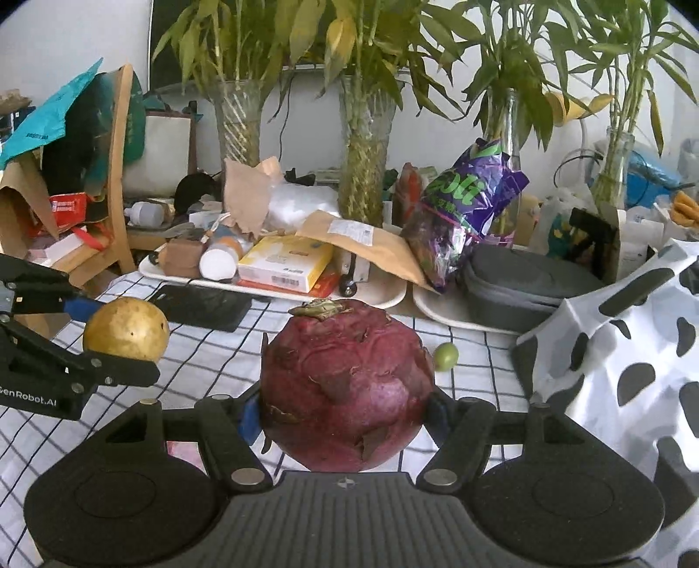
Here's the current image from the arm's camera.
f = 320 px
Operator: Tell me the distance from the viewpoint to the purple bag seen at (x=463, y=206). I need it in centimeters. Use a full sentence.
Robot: The distance from the camera to the purple bag seen at (x=463, y=206) is 39.0 cm.
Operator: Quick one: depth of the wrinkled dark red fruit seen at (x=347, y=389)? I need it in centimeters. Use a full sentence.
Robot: Along the camera's viewing axis, the wrinkled dark red fruit seen at (x=347, y=389) is 9.5 cm out.
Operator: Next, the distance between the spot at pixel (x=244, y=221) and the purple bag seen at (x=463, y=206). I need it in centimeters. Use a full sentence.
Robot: The real-world distance between the spot at pixel (x=244, y=221) and the purple bag seen at (x=463, y=206) is approximately 30.4 cm.
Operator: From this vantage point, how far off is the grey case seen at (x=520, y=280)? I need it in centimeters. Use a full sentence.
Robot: Relative to the camera, the grey case seen at (x=520, y=280) sits at a depth of 33.8 cm.
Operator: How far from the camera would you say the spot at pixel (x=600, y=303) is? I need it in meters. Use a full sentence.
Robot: The spot at pixel (x=600, y=303) has a depth from the camera of 0.266 m.
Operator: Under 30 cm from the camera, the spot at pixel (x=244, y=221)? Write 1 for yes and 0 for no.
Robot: 0
